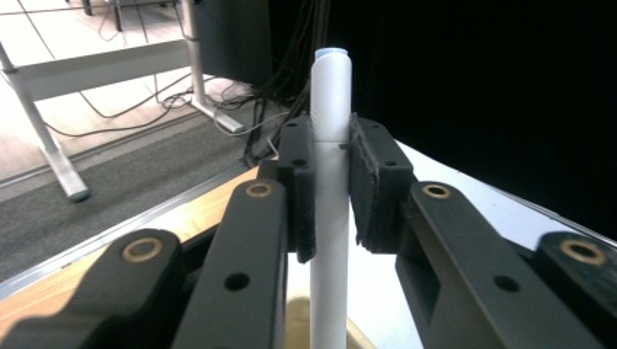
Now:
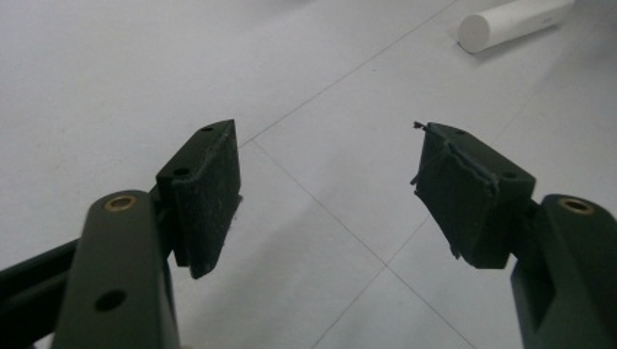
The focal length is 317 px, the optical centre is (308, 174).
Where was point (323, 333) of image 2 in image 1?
out of view
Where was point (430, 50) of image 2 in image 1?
out of view
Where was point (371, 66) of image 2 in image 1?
out of view
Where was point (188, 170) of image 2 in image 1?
on the gripper
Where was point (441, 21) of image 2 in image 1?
out of view
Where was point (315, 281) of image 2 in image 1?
out of view
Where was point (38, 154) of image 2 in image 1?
out of view
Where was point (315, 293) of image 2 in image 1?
out of view
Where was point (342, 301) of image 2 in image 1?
out of view
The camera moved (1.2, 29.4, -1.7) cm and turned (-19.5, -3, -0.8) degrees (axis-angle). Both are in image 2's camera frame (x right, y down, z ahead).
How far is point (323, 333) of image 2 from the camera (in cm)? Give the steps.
Match in image 1: out of view, so can't triangulate
Depth by eye ≈ 12.3 cm
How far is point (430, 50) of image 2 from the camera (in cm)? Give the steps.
Match in image 1: out of view, so can't triangulate
Depth by eye ≈ 21.8 cm
